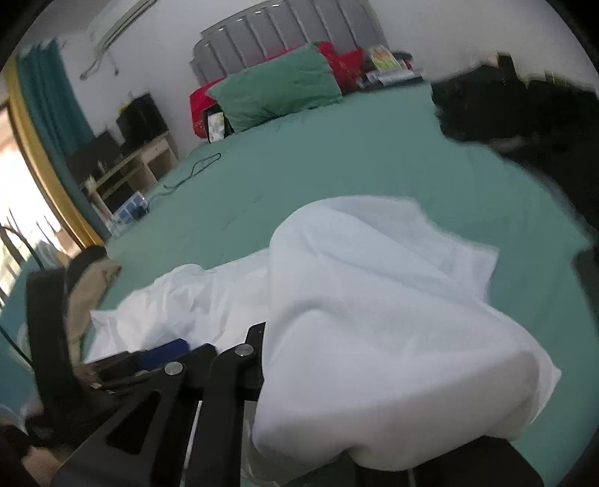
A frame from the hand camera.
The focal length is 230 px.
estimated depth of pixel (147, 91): 137.9 cm
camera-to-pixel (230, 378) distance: 6.2 cm
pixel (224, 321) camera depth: 19.2 cm
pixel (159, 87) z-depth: 137.0 cm
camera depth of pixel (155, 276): 33.2 cm
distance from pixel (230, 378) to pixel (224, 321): 14.0 cm
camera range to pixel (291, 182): 38.6 cm
